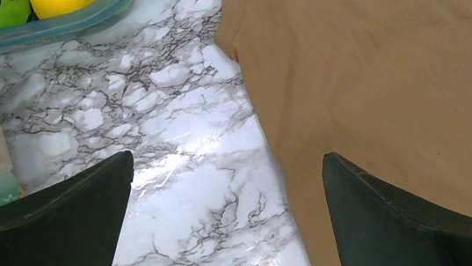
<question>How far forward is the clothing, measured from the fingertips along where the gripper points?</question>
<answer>224 mm.</answer>
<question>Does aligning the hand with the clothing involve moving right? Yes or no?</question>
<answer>Yes.</answer>
